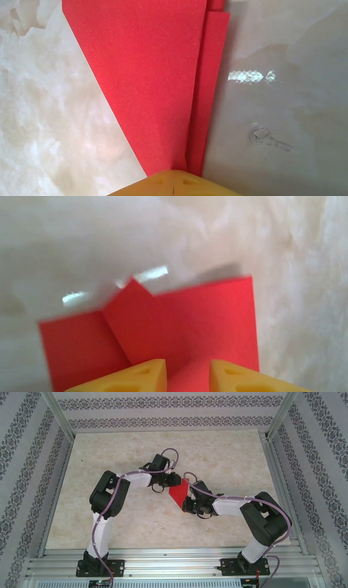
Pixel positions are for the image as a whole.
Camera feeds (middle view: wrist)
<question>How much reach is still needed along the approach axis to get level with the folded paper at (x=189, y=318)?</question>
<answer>1.7 centimetres</answer>
